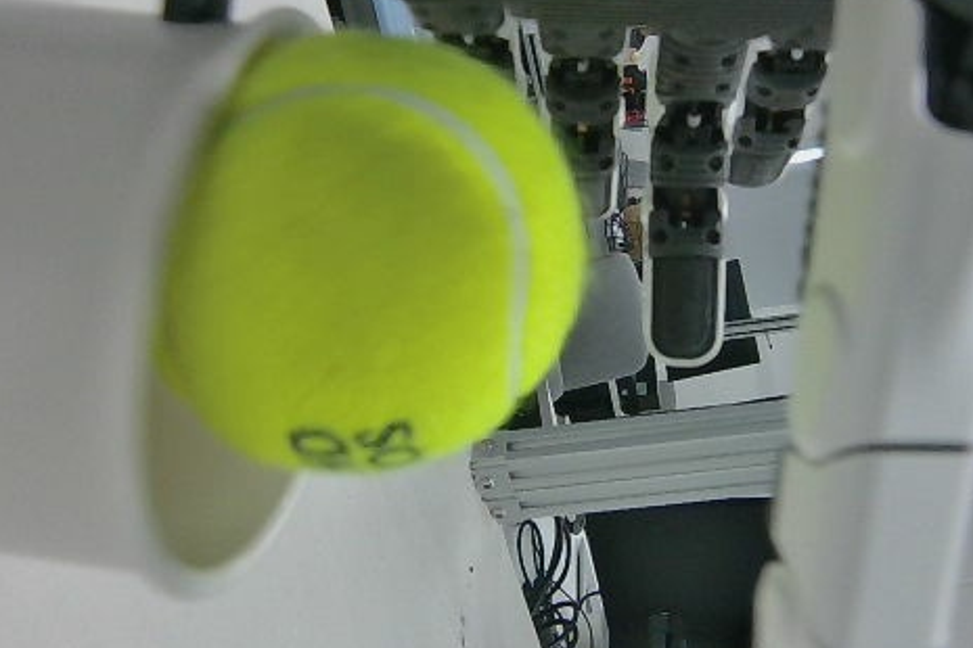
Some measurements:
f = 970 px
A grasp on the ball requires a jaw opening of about 6 centimetres.
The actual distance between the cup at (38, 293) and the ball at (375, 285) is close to 4 centimetres.
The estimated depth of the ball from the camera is 12 centimetres.
